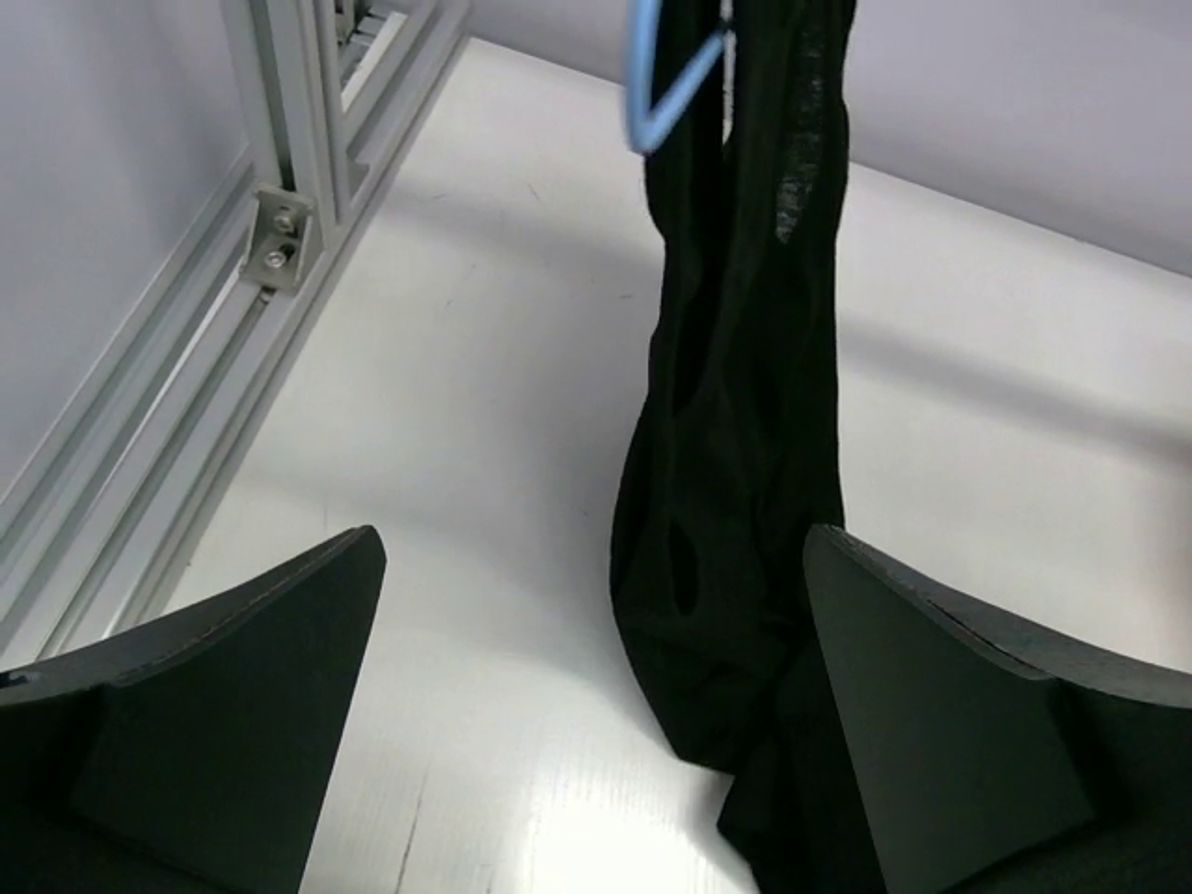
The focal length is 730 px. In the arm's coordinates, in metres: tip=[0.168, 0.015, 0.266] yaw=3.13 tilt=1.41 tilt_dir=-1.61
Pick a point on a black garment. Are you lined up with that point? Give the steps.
Black garment: pixel (764, 680)
Spot straight below the gripper: (495, 743)
Offset right in the picture ≈ 0.142 m
Offset up in the picture ≈ 0.034 m
Picture right, in the arm's axes = (cos(yaw), sin(yaw)) = (cos(3.13), sin(3.13)) = (-1.000, 0.012)
Picture up, in the arm's axes = (-sin(yaw), cos(yaw)) = (-0.012, -1.000)
Move = offset right × picture right + offset up × picture up = 0.142 × (-1.000, 0.012) + 0.034 × (-0.012, -1.000) = (-0.142, -0.032) m
Goal = tip + move = (0.168, 0.015) + (-0.142, -0.032) = (0.026, -0.017) m
Distance to move = √((-0.142)² + (-0.032)²) = 0.146 m
Lined up (within 0.02 m)? 0.146 ≥ 0.02, so no
